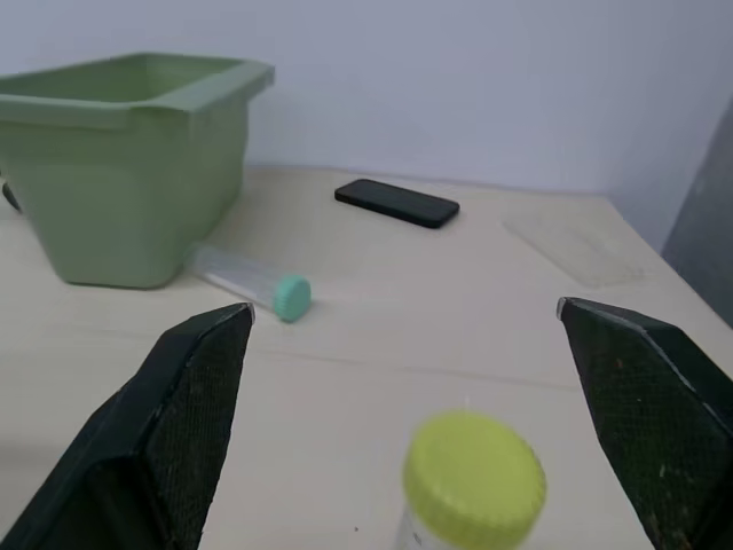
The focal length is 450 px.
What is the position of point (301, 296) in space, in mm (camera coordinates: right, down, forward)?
(-46, 17, 355)

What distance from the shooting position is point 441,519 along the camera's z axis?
11.2 centimetres

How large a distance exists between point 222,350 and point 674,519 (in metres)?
0.08

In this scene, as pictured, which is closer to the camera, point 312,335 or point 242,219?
point 312,335

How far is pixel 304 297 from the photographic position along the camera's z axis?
357mm

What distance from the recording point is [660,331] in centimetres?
7.4

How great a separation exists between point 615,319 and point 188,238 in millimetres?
380

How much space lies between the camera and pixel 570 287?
42.1 cm

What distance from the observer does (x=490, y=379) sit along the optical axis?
0.31 meters

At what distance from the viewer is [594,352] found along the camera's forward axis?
0.09 meters

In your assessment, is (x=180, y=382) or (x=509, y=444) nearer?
(x=180, y=382)

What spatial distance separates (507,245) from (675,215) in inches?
13.45

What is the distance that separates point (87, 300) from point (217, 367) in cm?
33.2

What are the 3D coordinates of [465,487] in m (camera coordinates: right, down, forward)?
(0.027, 0.054, 0.114)

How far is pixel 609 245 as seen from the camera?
1.657ft

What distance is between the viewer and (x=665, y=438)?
0.07 m

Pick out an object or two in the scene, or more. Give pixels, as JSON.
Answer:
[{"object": "clear yellow-capped tube", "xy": [472, 482]}]

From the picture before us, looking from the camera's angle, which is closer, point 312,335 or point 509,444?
point 509,444
